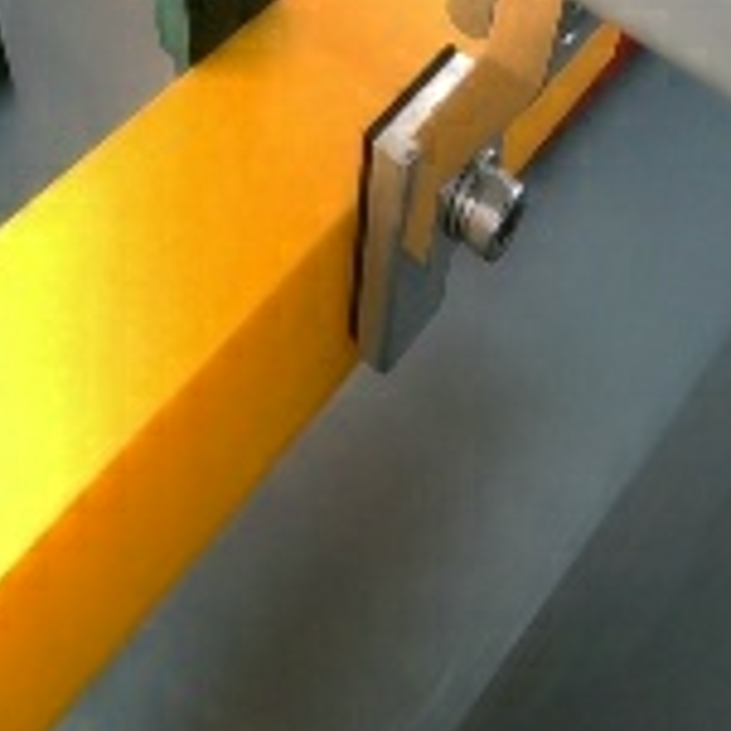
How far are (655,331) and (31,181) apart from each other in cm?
24.4

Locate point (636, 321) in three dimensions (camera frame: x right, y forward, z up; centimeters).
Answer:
(9.5, 28.4, 1.1)

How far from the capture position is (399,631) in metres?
0.221

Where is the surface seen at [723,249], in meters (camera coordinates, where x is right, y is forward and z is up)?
(0.133, 0.304, 0.033)

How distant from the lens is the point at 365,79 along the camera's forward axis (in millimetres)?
144

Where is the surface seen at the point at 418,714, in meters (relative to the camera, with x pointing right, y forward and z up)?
(0.014, 0.211, -0.073)

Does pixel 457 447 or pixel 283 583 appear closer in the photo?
pixel 283 583

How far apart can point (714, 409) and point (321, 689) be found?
134 mm

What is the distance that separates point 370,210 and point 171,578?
0.192 ft

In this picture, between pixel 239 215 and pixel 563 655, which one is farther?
pixel 563 655

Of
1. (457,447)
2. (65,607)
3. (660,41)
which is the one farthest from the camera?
(457,447)

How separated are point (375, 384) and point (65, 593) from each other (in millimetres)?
167

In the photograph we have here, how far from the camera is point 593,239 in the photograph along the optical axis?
0.301 m

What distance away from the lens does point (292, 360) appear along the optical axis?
0.433 ft

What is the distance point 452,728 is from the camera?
0.210m

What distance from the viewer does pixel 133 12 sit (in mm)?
355

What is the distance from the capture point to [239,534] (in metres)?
0.231

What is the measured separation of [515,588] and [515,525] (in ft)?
0.053

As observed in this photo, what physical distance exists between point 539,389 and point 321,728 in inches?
4.55

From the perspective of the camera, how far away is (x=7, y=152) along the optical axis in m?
0.304

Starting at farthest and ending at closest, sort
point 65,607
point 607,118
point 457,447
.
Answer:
point 607,118
point 457,447
point 65,607

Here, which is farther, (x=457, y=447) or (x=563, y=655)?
(x=457, y=447)

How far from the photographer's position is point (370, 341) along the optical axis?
0.462 feet
